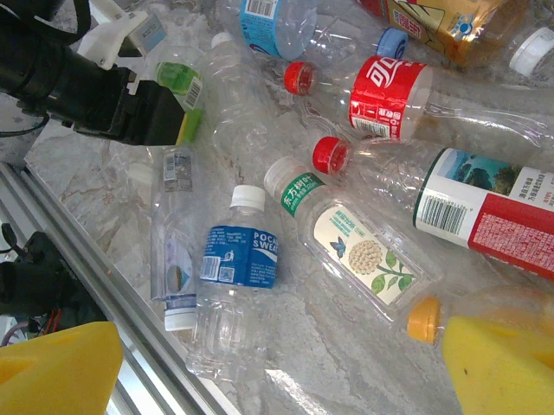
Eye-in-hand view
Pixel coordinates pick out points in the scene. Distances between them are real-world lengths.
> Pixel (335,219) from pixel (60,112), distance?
24.0 centimeters
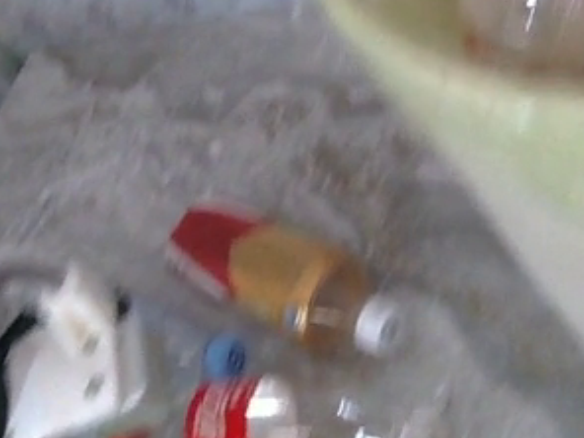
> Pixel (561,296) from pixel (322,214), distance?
27.8 centimeters
